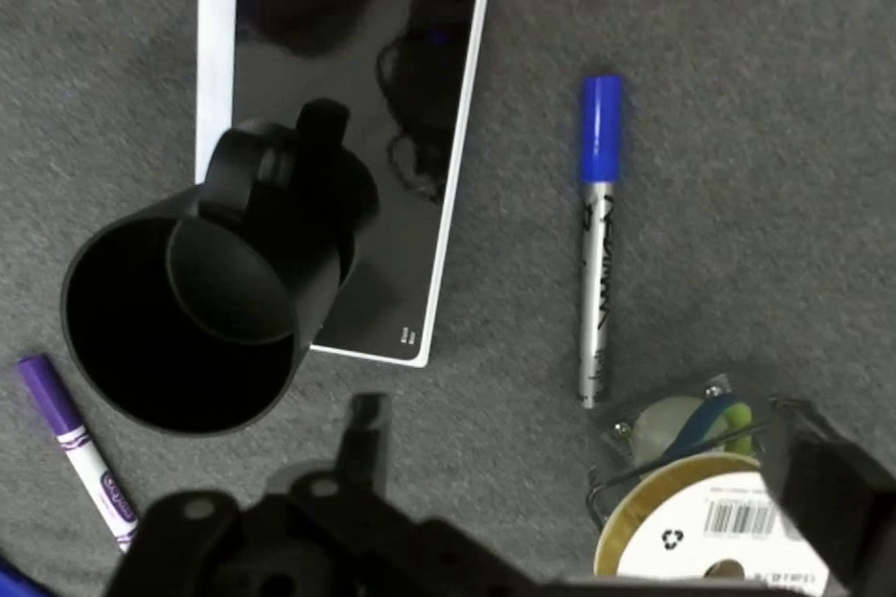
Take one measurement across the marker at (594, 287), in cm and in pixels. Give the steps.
Physical size ~ 16.5 cm
Opposite edges: (591, 408), (602, 76)
Size in pixels = sqrt((602 - 591)**2 + (408 - 76)**2) = 332 px
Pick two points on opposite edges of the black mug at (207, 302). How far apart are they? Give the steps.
Physical size ~ 15.1 cm
Opposite edges: (96, 389), (370, 175)
Size in pixels = sqrt((370 - 96)**2 + (389 - 175)**2) = 348 px
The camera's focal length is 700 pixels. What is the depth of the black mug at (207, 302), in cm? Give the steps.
Depth = focal length * physical size / size in pixels = 700 * 15.1 / 348 = 30.4 cm
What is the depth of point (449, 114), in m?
0.316
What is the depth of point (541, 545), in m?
0.425
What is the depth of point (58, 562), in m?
0.438
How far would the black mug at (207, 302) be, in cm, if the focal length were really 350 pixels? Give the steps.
Depth = focal length * physical size / size in pixels = 350 * 15.1 / 348 = 15.2 cm
